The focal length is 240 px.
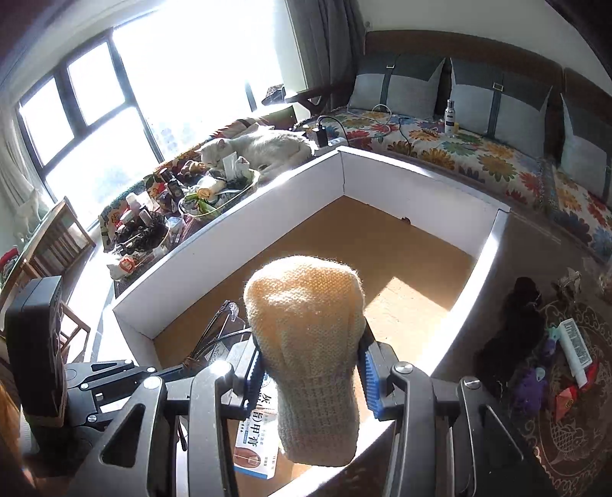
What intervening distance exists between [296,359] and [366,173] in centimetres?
35.7

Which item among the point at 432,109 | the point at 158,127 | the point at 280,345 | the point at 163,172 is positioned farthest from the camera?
the point at 158,127

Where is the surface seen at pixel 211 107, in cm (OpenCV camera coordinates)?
(-126.2, -199.9, 236.8)

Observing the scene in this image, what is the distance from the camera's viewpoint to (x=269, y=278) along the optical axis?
4.02 inches

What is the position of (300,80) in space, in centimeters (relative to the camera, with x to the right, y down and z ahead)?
(-6.4, -126.8, 128.7)

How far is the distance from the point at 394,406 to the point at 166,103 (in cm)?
328.0

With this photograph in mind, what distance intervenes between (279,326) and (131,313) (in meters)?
0.291

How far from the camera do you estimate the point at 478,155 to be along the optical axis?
64.6cm

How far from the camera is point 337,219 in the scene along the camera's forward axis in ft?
1.317

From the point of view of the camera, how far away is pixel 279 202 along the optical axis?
0.355 metres

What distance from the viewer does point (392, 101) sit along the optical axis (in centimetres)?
102.8

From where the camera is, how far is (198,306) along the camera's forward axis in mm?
328

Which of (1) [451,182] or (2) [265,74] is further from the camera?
(2) [265,74]

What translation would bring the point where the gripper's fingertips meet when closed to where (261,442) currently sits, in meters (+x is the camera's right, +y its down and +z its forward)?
(-0.047, 0.135, 0.044)

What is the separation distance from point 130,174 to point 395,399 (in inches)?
135.53

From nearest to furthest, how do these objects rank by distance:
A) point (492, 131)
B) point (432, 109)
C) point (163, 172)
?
1. point (163, 172)
2. point (492, 131)
3. point (432, 109)

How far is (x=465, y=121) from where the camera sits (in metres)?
0.797

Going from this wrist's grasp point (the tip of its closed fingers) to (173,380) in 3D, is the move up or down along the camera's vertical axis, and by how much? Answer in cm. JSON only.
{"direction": "down", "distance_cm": 5.6}

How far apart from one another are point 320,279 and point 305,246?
0.896 feet

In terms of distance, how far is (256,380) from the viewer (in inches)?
3.38

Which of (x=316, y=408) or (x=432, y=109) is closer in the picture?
(x=316, y=408)

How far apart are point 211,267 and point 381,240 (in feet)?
0.846

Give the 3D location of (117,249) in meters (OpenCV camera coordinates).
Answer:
(-0.537, -0.037, 0.497)

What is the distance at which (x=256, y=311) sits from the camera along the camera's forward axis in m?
0.096

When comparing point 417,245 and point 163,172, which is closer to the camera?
point 417,245

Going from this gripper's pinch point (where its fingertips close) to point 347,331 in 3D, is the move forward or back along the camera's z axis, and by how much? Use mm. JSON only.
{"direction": "back", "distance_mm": 32}

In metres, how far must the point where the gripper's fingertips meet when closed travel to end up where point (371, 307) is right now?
0.169
